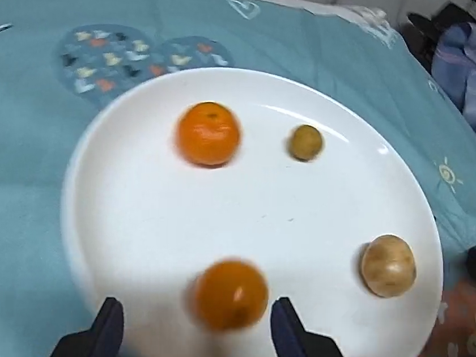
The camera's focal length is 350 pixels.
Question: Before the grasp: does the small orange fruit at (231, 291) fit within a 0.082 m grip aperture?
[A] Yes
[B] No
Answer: A

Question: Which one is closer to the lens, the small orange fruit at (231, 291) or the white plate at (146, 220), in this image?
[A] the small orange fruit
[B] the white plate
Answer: A

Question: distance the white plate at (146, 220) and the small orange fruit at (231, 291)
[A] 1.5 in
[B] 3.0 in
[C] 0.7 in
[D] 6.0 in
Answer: B

